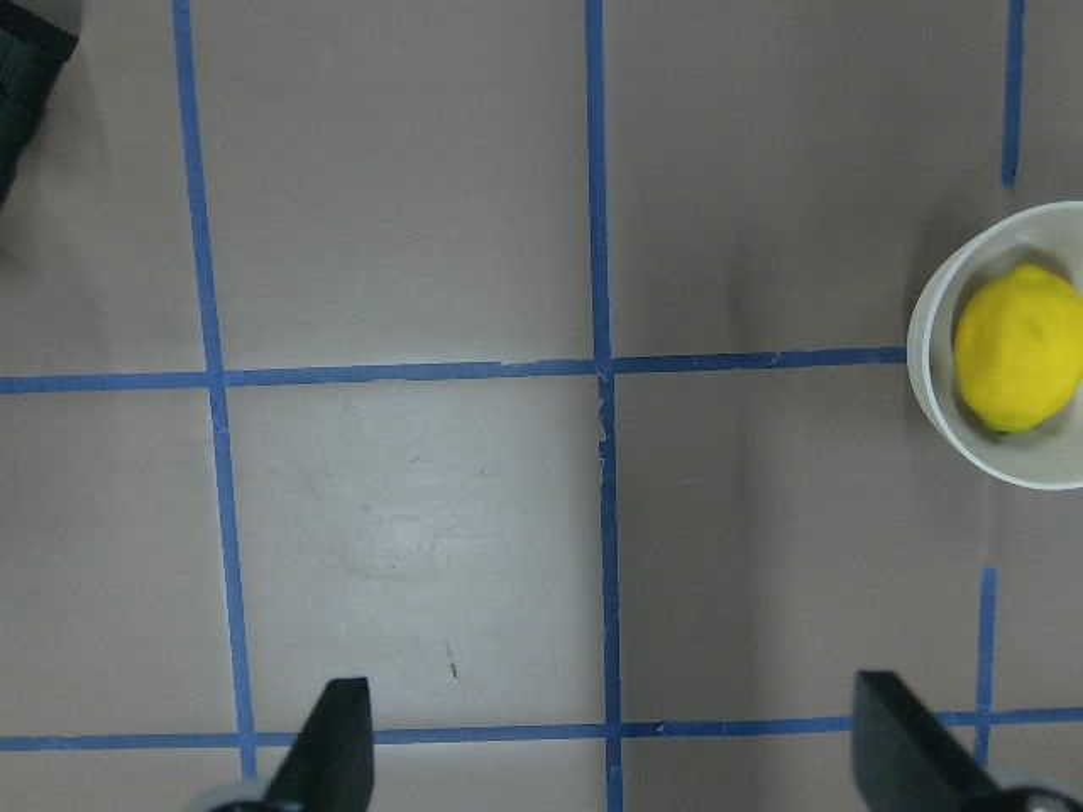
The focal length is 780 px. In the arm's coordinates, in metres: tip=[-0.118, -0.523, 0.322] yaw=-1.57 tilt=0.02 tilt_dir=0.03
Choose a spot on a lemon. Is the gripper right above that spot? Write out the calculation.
Lemon: at (1021, 325)
Going straight down, the gripper lands at: (570, 452)
Error right in the image ≈ 0.244 m
Error up in the image ≈ 0.073 m
Image right, in the arm's axes = (cos(yaw), sin(yaw)) = (cos(-1.57), sin(-1.57)) = (0.001, -1.000)
Image up, in the arm's axes = (-sin(yaw), cos(yaw)) = (1.000, 0.001)
Move = error right × image right + error up × image up = 0.244 × (0.001, -1.000) + 0.073 × (1.000, 0.001) = (0.073, -0.244) m
Goal = tip + move = (-0.118, -0.523) + (0.073, -0.244) = (-0.045, -0.767) m
Distance to move = √(0.073² + (-0.244)²) = 0.255 m
Lined up (within 0.02 m)? 0.255 ≥ 0.02, so no
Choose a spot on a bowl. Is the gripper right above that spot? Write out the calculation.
Bowl: at (1043, 457)
Going straight down, the gripper lands at: (570, 452)
Error right in the image ≈ 0.270 m
Error up in the image ≈ -0.003 m
Image right, in the arm's axes = (cos(yaw), sin(yaw)) = (cos(-1.57), sin(-1.57)) = (0.001, -1.000)
Image up, in the arm's axes = (-sin(yaw), cos(yaw)) = (1.000, 0.001)
Move = error right × image right + error up × image up = 0.270 × (0.001, -1.000) + (-0.003) × (1.000, 0.001) = (-0.003, -0.270) m
Goal = tip + move = (-0.118, -0.523) + (-0.003, -0.270) = (-0.121, -0.793) m
Distance to move = √((-0.003)² + (-0.270)²) = 0.270 m
Lined up (within 0.02 m)? 0.270 ≥ 0.02, so no
